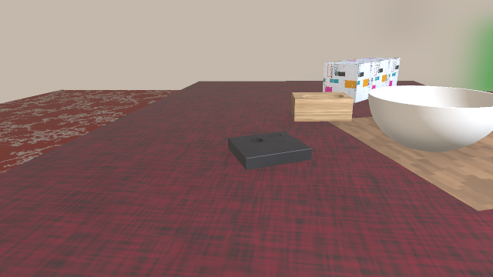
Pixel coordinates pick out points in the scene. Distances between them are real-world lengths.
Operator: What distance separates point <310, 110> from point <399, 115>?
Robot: 20.2 cm.
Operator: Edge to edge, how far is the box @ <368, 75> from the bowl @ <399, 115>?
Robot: 20.6 cm.
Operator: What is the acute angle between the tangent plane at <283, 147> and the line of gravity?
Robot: 90 degrees.
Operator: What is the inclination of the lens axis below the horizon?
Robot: 19 degrees.
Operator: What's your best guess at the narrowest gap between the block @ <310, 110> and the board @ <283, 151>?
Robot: 11.6 cm.
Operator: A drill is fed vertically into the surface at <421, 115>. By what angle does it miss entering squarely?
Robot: 81 degrees.
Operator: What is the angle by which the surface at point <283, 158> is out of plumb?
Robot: 0 degrees.
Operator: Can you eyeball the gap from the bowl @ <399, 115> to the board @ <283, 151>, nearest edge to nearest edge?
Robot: 11.4 cm.
